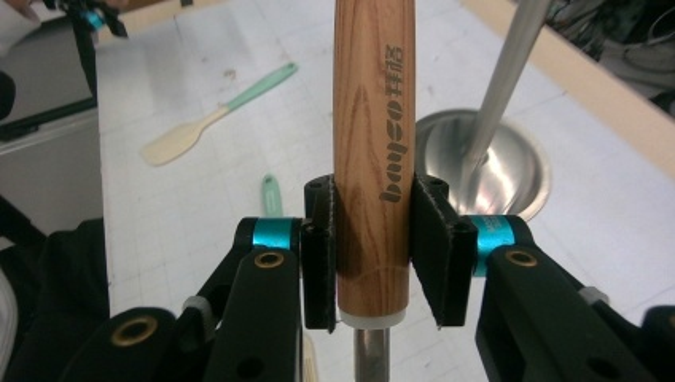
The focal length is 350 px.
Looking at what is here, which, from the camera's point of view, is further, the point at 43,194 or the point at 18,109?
the point at 18,109

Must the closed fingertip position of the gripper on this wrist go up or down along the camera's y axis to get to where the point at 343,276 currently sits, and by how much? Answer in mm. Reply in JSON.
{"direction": "down", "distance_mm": 18}

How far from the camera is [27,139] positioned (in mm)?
1288

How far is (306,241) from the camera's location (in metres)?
0.076

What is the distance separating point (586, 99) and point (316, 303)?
426mm

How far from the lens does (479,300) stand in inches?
10.70

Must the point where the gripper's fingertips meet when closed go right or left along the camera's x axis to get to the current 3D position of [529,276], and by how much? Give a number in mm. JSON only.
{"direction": "right", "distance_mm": 27}

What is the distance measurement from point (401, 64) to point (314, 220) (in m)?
0.049

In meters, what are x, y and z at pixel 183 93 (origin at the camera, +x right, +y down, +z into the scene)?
(-0.193, -0.122, 0.434)

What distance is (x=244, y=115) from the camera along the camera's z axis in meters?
0.404

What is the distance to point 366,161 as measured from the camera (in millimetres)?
93

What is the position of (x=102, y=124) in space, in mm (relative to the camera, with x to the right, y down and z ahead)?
(-284, -79, 416)

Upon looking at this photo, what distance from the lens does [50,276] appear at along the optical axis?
1.410 ft

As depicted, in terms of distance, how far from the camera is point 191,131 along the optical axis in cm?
39.6

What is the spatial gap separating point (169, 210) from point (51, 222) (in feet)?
3.474

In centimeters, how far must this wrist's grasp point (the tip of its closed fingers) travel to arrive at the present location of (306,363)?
19.0

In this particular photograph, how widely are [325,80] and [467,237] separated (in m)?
0.383

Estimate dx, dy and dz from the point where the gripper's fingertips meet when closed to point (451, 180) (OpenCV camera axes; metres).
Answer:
(0.098, -0.016, 0.214)

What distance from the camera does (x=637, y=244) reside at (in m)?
0.286

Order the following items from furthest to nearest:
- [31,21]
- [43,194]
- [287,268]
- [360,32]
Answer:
[43,194], [31,21], [360,32], [287,268]

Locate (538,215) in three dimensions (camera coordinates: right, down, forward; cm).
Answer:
(17.9, 2.3, 30.7)

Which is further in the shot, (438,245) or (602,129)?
(602,129)

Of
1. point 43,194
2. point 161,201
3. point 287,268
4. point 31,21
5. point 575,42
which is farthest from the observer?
point 575,42

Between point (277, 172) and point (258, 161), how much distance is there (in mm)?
27

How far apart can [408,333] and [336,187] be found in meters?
0.206

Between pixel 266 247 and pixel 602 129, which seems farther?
pixel 602 129

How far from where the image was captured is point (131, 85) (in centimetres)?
45.1
